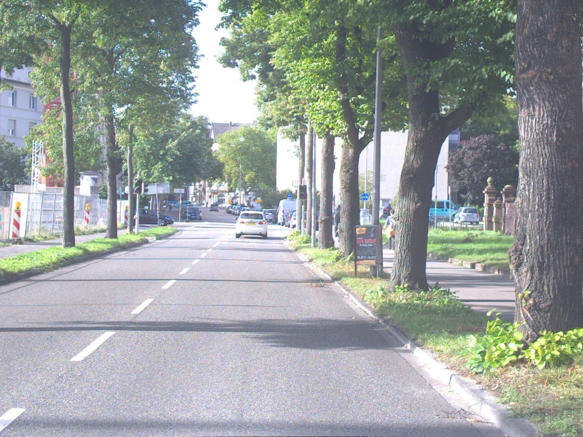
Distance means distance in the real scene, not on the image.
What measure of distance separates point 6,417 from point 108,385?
5.68 feet

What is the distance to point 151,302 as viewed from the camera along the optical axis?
2112cm

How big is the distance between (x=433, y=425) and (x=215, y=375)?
300 centimetres

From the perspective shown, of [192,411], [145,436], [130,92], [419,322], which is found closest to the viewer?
[145,436]

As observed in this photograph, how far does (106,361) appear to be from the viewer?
1270 cm

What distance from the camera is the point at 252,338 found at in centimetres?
1532

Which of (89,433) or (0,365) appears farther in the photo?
(0,365)

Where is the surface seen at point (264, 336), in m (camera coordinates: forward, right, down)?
(15.65, -0.34, 1.47)

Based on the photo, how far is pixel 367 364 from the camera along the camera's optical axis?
12.9 meters

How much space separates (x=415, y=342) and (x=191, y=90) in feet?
129

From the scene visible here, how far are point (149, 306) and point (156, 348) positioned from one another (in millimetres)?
6199

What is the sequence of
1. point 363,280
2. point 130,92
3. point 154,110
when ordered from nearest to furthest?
point 363,280 → point 130,92 → point 154,110

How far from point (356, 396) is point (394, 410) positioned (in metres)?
0.87

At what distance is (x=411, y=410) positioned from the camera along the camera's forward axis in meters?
9.95

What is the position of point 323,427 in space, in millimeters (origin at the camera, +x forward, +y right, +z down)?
(9043, 232, 1503)

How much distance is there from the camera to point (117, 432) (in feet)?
28.4

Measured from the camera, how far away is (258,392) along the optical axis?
1076 cm

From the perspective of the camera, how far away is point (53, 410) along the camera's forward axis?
9.47 m

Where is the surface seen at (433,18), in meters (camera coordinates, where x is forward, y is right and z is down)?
(20.05, 2.28, -3.20)

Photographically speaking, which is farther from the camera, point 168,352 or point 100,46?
point 100,46

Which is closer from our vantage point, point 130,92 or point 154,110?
point 130,92

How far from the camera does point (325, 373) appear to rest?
1224cm

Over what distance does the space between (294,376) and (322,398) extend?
1316 millimetres
